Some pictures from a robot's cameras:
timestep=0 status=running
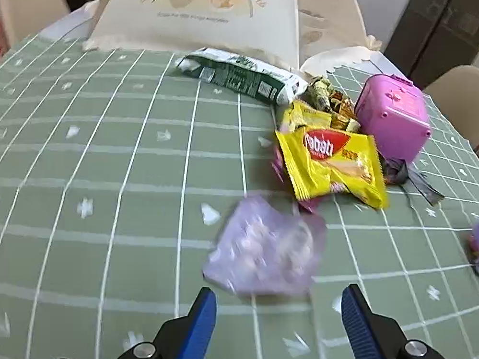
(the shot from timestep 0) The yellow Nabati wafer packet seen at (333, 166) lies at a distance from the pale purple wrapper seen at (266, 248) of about 9.6 centimetres.
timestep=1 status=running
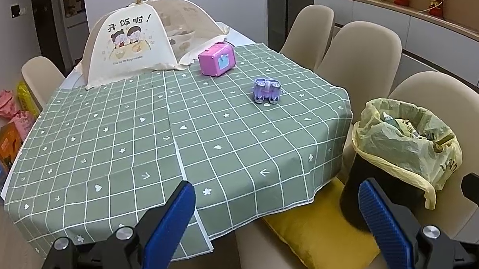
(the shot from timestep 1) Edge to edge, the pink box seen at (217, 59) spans 11.0 centimetres.
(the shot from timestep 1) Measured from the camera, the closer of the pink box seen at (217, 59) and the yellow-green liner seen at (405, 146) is the yellow-green liner.
